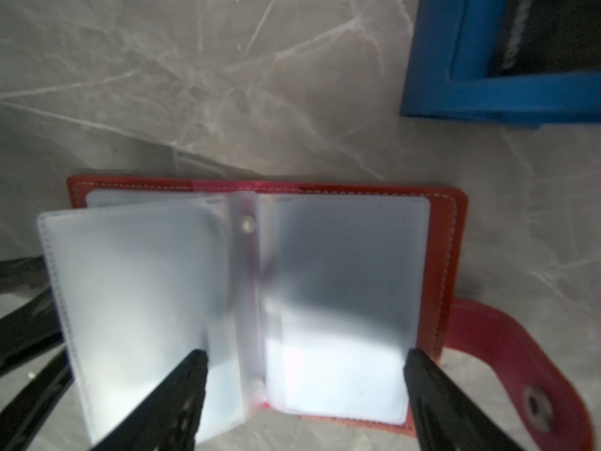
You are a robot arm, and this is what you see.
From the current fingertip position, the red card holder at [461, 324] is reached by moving 6.2 cm right, 1.2 cm up and 0.7 cm forward.
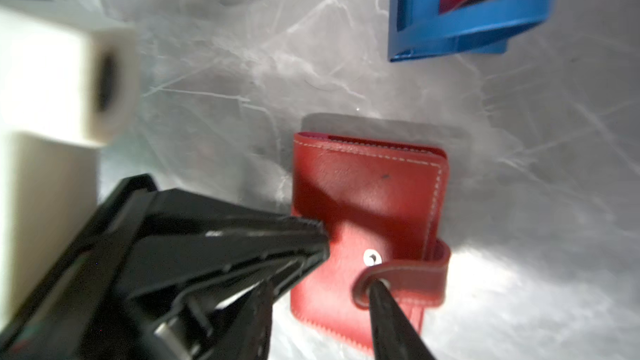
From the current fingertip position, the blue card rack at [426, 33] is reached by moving 3.4 cm right, 8.8 cm up and 1.9 cm forward.
